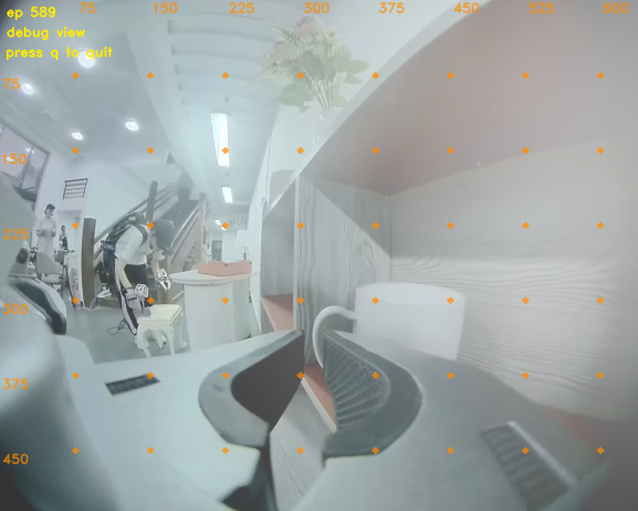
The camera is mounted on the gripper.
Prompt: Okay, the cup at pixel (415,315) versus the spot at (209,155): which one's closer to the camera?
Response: The cup at pixel (415,315).

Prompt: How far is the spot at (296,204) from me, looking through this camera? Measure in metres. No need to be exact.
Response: 0.17 m.

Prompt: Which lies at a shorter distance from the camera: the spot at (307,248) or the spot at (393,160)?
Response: The spot at (393,160).

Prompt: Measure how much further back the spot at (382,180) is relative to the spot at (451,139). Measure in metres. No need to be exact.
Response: 0.09 m.

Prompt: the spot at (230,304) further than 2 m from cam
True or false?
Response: False.

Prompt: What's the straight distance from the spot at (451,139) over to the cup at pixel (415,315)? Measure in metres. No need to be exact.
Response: 0.12 m.

